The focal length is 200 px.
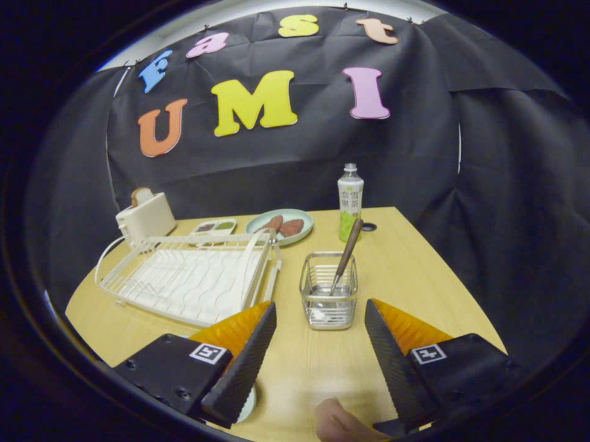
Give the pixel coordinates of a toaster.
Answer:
(146, 218)

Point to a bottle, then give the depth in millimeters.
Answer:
[350, 209], 426 millimeters

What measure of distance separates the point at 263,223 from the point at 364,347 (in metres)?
0.499

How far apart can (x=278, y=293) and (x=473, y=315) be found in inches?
14.36

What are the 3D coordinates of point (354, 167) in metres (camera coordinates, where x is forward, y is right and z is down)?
(0.400, 0.125, -0.133)

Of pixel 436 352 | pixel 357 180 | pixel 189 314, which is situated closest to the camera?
pixel 436 352

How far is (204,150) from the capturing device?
2.354 ft

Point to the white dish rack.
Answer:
[182,279]

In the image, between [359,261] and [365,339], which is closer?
[365,339]

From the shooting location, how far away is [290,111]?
63.7 centimetres

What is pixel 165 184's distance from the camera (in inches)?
30.99

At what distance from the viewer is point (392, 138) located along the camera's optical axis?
0.635m

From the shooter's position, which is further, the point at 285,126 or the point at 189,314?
the point at 285,126

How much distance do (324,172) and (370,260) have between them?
1.483 feet

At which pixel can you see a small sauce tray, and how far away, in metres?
[214,226], 0.664 metres

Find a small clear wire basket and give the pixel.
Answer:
(328,290)

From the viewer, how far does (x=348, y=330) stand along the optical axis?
246 millimetres

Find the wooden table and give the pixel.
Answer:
[416,276]

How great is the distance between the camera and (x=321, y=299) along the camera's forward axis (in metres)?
0.229

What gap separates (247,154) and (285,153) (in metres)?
0.151

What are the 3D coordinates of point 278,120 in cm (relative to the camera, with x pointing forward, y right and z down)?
(65.5, -7.5, -43.6)

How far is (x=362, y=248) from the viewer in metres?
0.446

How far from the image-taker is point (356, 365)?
182mm
